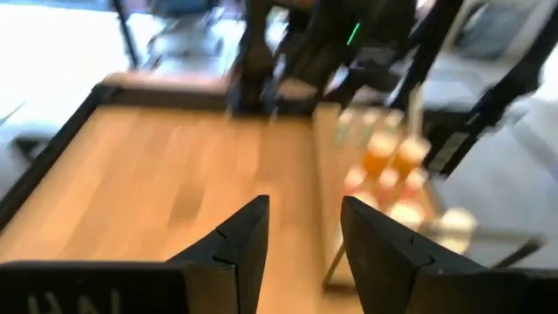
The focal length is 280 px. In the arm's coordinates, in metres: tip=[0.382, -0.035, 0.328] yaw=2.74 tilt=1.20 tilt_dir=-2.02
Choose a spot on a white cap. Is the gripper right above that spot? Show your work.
White cap: pixel (415, 180)
Where the gripper would land: below the picture
Offset right in the picture ≈ 0.220 m
Offset up in the picture ≈ 0.238 m
Picture right, in the arm's axes = (cos(yaw), sin(yaw)) = (cos(2.74), sin(2.74)) = (-0.920, 0.391)
Picture up, in the arm's axes = (-sin(yaw), cos(yaw)) = (-0.391, -0.920)
Move = offset right * picture right + offset up * picture up = 0.220 * (-0.920, 0.391) + 0.238 * (-0.391, -0.920) = (-0.295, -0.133) m
New position = tip + move = (0.382, -0.035) + (-0.295, -0.133) = (0.087, -0.168) m
Distance to move = sqrt((-0.295)^2 + (-0.133)^2) = 0.324 m
Lined up (within 0.02 m)? 0.324 >= 0.02, so no
